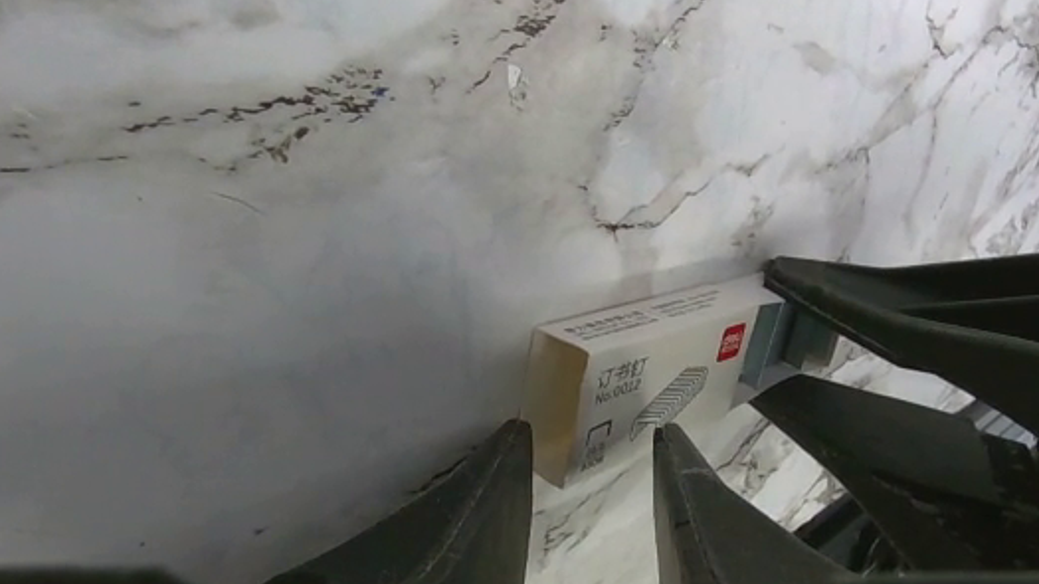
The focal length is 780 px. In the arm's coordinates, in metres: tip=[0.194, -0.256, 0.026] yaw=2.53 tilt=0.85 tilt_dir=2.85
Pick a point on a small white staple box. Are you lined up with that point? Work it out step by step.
Small white staple box: pixel (622, 371)
Where the gripper would land, going straight down: (591, 439)
Gap right in the picture ≈ 0.008 m
Gap up in the picture ≈ 0.013 m
Picture right, in the arm's axes = (cos(yaw), sin(yaw)) = (cos(2.53), sin(2.53)) = (-0.819, 0.574)
Picture up, in the arm's axes = (-sin(yaw), cos(yaw)) = (-0.574, -0.819)
Move = gap right × picture right + gap up × picture up = 0.008 × (-0.819, 0.574) + 0.013 × (-0.574, -0.819) = (-0.014, -0.006) m
Target = tip + move = (0.194, -0.256) + (-0.014, -0.006) = (0.180, -0.262) m
Distance to move = √((-0.014)² + (-0.006)²) = 0.015 m
Lined up (within 0.02 m)? 0.015 < 0.02, so yes
